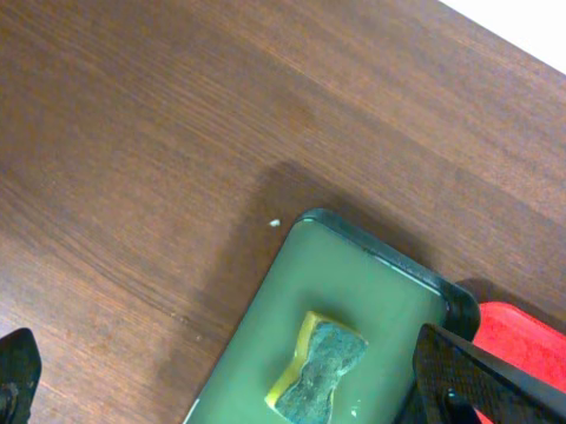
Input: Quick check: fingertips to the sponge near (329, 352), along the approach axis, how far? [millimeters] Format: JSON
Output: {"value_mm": 179}
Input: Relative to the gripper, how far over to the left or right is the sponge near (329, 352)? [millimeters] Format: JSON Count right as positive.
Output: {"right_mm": 89}
